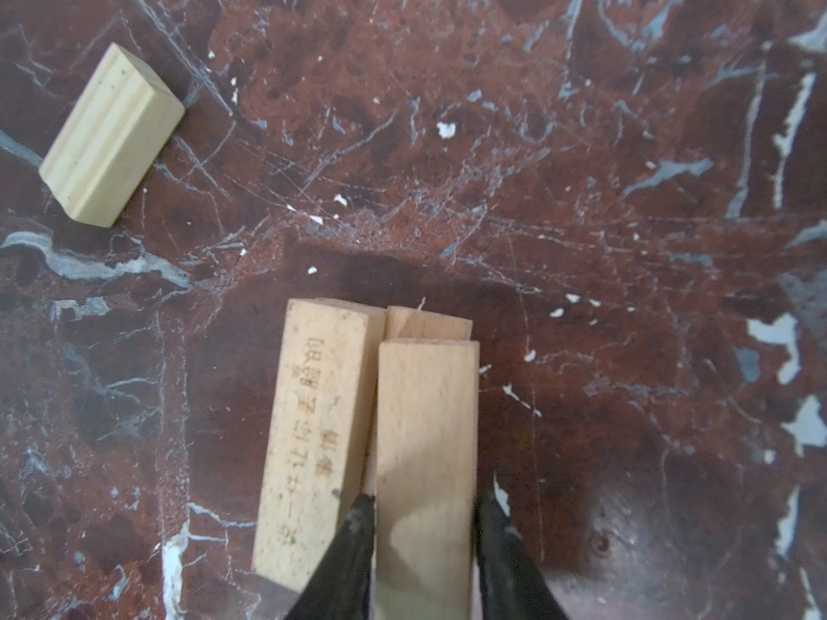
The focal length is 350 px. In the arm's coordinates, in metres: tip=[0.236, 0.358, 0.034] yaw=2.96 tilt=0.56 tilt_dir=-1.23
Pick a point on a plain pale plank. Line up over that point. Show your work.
Plain pale plank: pixel (426, 429)
Going straight down, the gripper lands at: (416, 512)
Error right in the picture ≈ 0.006 m
Error up in the picture ≈ 0.023 m
Picture right, in the arm's axes = (cos(yaw), sin(yaw)) = (cos(2.96), sin(2.96)) = (-0.984, 0.181)
Picture up, in the arm's axes = (-sin(yaw), cos(yaw)) = (-0.181, -0.984)
Move = error right · picture right + error up · picture up = 0.006 · (-0.984, 0.181) + 0.023 · (-0.181, -0.984) = (-0.010, -0.022) m
Goal = tip + move = (0.236, 0.358) + (-0.010, -0.022) = (0.226, 0.336) m
Distance to move = √((-0.010)² + (-0.022)²) = 0.024 m
Lined up before moving (within 0.02 m)? 0.024 ≥ 0.02, so no
